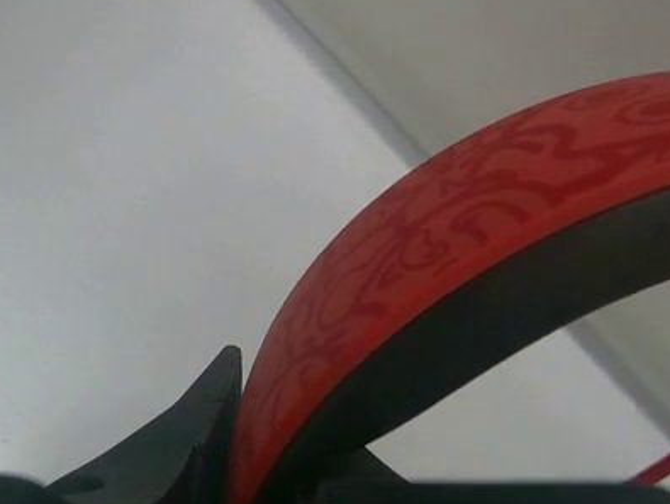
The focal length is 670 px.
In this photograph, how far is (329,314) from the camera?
0.079m

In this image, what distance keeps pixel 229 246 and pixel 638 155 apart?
388 millimetres

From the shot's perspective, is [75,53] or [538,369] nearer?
[75,53]

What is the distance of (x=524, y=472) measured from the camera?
0.499m

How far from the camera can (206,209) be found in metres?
0.444

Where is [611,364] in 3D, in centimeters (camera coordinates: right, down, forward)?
(24.0, 9.8, 59.3)

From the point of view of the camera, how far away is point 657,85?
0.251 feet

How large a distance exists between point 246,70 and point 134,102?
98 mm

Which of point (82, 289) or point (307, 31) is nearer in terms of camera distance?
point (82, 289)

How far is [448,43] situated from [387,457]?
0.986 feet

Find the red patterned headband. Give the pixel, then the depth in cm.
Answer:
(419, 221), 7.8 cm

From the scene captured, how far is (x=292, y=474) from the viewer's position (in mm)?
77

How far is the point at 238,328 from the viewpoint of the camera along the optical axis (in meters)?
0.423

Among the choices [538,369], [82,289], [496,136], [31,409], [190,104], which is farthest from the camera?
[538,369]

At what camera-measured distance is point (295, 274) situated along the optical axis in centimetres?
46.1

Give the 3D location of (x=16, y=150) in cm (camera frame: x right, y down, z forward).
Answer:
(-19.3, -6.2, 39.2)

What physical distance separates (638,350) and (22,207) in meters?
0.510

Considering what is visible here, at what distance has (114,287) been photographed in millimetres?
391
